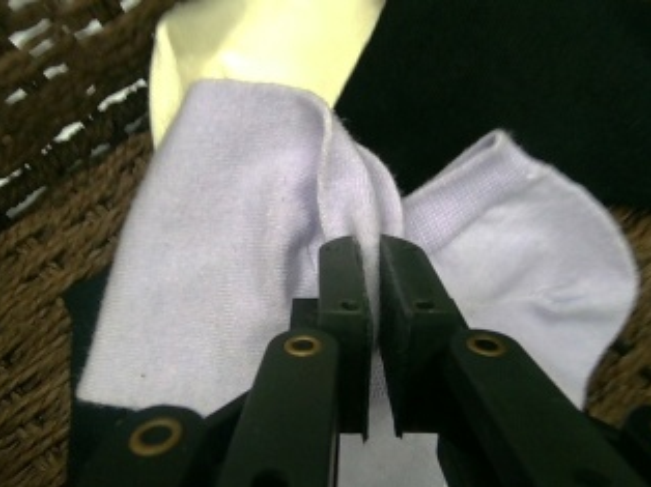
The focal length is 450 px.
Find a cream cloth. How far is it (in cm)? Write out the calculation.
Pixel: (274, 40)
Endpoints: (150, 73), (351, 73)
Size in the image = 351 - 150 = 201 px
True size ≈ 6.1 cm
Depth = focal length * true size / size in the image = 450 * 6.1 / 201 = 13.7 cm
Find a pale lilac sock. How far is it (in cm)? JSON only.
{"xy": [233, 239], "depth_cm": 9.8}
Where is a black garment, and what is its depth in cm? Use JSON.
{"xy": [554, 94], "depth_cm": 12.1}
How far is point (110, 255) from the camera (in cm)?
15.3
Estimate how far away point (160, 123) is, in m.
0.136
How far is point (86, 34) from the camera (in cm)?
12.6
